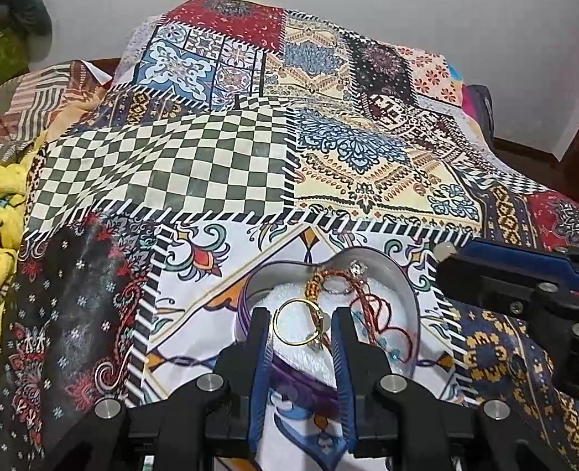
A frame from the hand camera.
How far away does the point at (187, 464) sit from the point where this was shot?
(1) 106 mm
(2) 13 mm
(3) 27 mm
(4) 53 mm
4
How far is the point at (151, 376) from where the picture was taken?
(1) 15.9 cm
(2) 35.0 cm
1
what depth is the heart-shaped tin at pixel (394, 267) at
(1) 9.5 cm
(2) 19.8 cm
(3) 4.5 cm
2
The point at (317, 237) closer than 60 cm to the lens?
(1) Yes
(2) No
1
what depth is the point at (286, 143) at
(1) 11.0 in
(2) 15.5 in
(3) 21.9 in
1
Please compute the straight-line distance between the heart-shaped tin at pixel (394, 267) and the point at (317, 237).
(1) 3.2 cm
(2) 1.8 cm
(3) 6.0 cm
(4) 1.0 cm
3
